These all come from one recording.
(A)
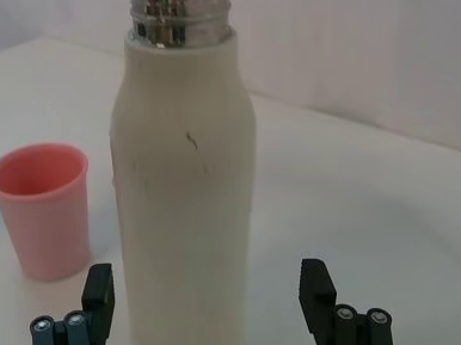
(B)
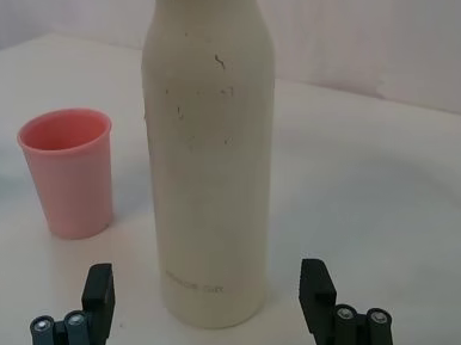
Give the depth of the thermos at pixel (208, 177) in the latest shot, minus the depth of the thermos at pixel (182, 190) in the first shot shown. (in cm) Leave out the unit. 3.2
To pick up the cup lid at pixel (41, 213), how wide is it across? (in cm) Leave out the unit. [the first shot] 5.7
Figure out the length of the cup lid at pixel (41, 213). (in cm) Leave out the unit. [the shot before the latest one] 9.9
